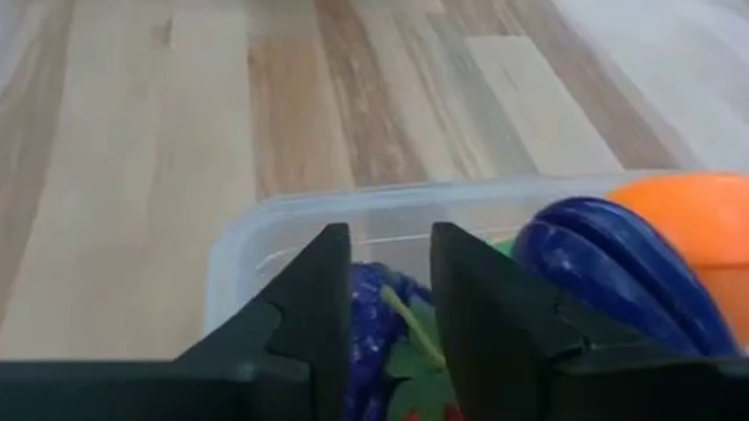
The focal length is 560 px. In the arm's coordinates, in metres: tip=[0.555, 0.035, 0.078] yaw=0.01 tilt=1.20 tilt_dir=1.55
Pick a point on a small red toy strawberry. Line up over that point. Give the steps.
Small red toy strawberry: pixel (422, 415)
Going straight down, the gripper lands at: (365, 349)
Gap right in the image ≈ 0.013 m
Gap up in the image ≈ -0.016 m
Image right, in the arm's axes = (cos(yaw), sin(yaw)) = (cos(0.01), sin(0.01)) = (1.000, 0.010)
Image up, in the arm's axes = (-sin(yaw), cos(yaw)) = (-0.010, 1.000)
Move = gap right × image right + gap up × image up = 0.013 × (1.000, 0.010) + (-0.016) × (-0.010, 1.000) = (0.013, -0.016) m
New position = tip + move = (0.555, 0.035) + (0.013, -0.016) = (0.568, 0.019) m
Distance to move = √(0.013² + (-0.016)²) = 0.021 m
Lined up before the move (within 0.02 m)? 0.021 ≥ 0.02, so no
